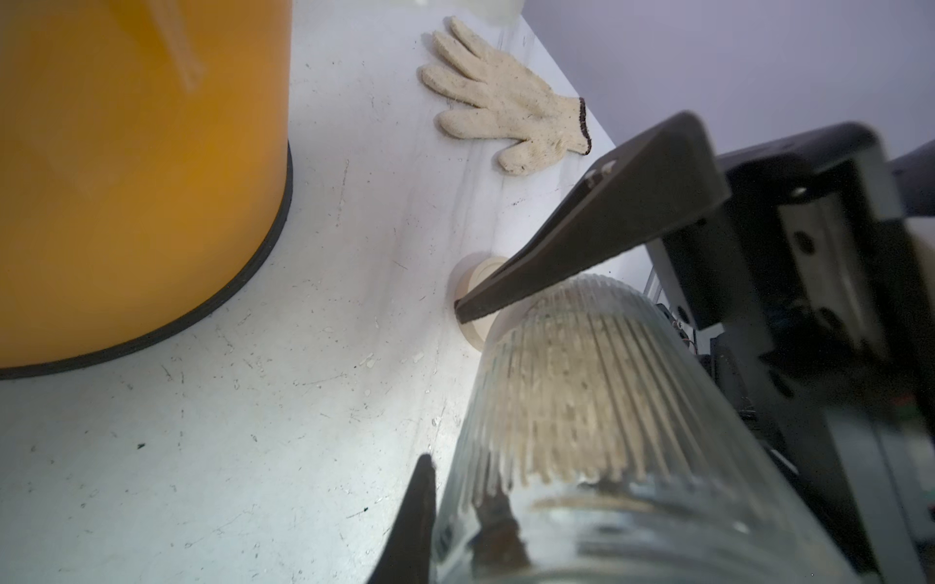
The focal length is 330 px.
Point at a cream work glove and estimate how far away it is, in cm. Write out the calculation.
Pixel: (505, 111)
Edge pixels: (431, 62), (568, 151)
Apparent span = √((568 − 431)² + (151 − 62)²) = 163 px
Real span ≈ 17.8 cm
Depth = focal length × real span / apparent span = 330 × 17.8 / 163 = 36.0 cm
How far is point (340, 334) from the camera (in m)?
0.227
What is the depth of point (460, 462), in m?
0.066
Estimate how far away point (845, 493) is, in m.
0.083
